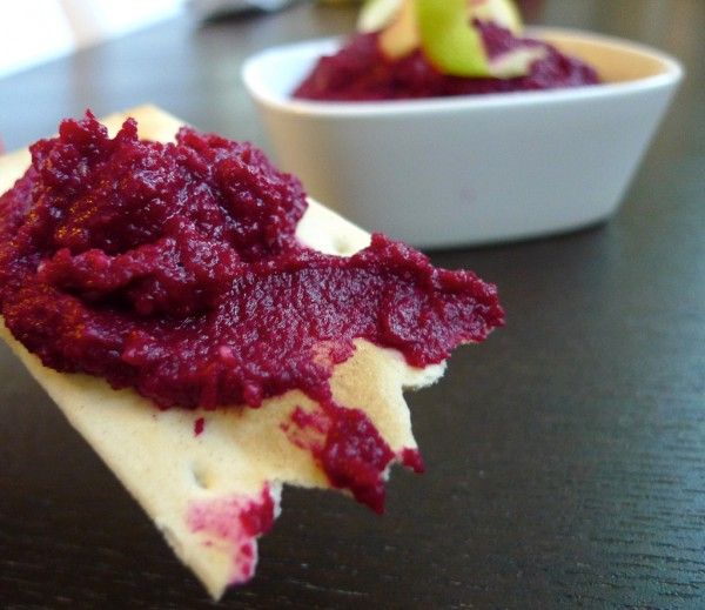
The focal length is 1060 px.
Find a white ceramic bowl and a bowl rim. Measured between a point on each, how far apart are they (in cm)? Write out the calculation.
White ceramic bowl: at (471, 146), depth ≈ 25.2 cm
Bowl rim: at (463, 101), depth ≈ 24.8 cm
Gap in the image plane ≈ 1.0 cm
Depth gap = 25.2 - 24.8 = 0.4 cm
Distance = √(gap in the image plane² + depth gap²) = √(1.0² + 0.4²) = 1.1 cm
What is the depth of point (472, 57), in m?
0.26
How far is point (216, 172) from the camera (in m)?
0.19
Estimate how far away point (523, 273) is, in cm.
26.2
